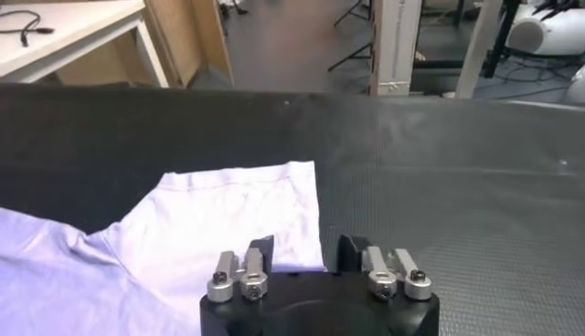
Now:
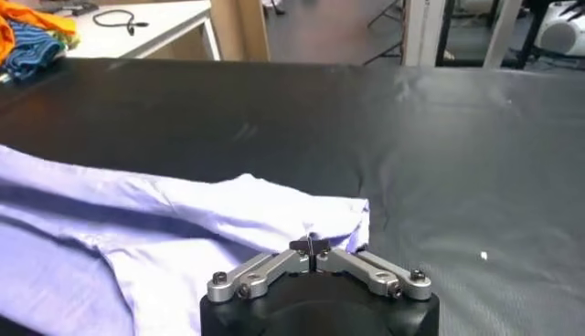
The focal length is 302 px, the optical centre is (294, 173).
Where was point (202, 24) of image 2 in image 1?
[134, 28]
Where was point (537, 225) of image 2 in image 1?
out of view
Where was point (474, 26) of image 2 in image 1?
[442, 24]
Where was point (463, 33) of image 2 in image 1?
[433, 33]
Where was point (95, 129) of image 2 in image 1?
out of view
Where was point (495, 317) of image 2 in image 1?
out of view
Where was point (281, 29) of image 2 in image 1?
[243, 31]
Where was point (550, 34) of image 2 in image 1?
[518, 32]
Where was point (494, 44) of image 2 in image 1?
[474, 47]
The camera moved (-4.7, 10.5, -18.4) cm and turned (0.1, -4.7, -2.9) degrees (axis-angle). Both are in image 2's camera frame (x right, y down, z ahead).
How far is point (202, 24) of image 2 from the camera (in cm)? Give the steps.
Same point in image 1: (134, 28)
Lens distortion: small
Without the rotation = (134, 28) rotated by (-0.1, 4.7, 2.9) degrees = (172, 27)
Parallax in x = 172 − 202 = -30 px
Pixels from centre = 172 − 294 = -122 px
Depth = (focal length × move right − pixels from centre × move ahead) / parallax = (302 × (-4.7) − (-122) × (-18.4)) / (-30) = (-1419.4 − 2244.8) / (-30) = -3664.2 / (-30) = 122.1 cm
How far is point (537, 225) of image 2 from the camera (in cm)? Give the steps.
Same point in image 1: out of view, so can't triangulate
Depth ≈ 27.9 cm
